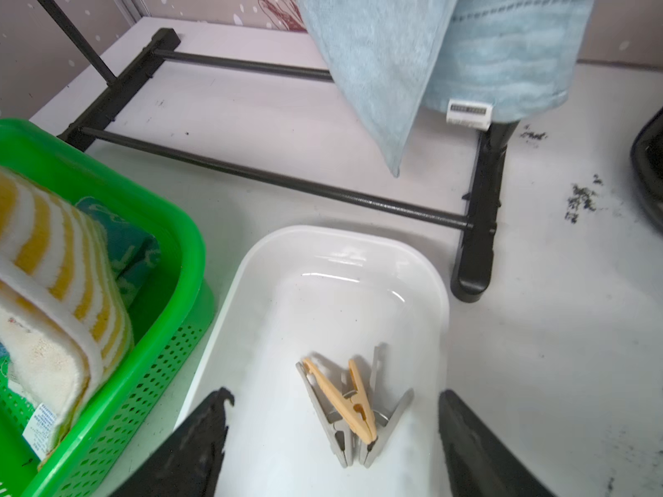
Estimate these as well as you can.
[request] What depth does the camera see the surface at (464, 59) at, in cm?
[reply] approximately 15.6 cm
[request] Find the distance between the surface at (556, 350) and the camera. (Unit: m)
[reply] approximately 0.232 m
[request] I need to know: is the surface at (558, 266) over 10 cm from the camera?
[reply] yes
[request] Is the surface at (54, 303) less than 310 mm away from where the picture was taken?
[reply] yes
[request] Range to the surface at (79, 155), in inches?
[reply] approximately 10.3 in
